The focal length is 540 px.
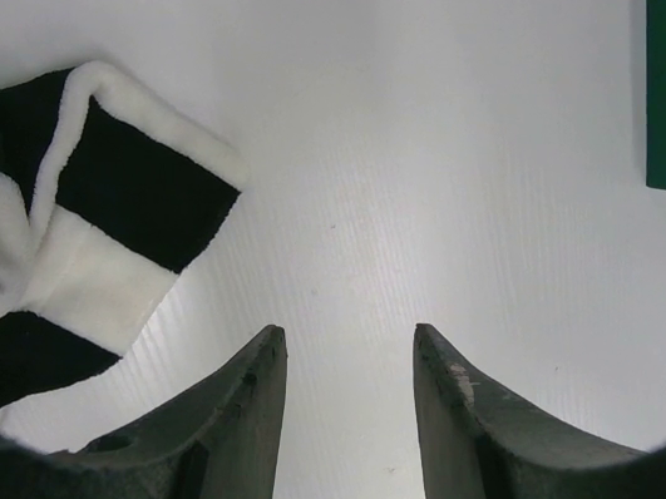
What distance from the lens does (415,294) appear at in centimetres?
33.1

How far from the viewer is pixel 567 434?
2.86 inches

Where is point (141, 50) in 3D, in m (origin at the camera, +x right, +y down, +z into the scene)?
(-0.091, -0.095, 0.264)

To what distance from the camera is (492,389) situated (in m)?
0.095

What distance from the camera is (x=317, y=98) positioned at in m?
0.290

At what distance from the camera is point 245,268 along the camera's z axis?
301mm

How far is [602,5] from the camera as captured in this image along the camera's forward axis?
12.56 inches

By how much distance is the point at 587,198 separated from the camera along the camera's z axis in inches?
13.65

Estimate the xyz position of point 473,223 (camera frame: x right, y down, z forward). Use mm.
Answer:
(86, -16, 330)

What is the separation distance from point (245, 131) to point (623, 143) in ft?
0.792

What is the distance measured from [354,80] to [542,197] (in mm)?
141

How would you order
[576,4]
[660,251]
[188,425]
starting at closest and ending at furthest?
[188,425] < [576,4] < [660,251]

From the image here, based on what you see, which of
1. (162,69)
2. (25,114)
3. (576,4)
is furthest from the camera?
(576,4)

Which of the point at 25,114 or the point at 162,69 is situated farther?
the point at 162,69

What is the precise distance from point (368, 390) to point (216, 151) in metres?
0.172

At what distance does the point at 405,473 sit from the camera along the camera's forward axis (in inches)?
14.15

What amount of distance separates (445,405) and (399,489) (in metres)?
0.304

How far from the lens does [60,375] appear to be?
10.70 inches

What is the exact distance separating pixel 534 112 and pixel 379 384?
192mm

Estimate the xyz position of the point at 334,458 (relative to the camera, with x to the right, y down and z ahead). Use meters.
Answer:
(0.001, 0.134, 0.343)

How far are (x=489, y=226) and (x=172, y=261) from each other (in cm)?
18.8

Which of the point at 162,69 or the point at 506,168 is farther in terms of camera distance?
the point at 506,168

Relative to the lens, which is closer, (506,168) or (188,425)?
(188,425)
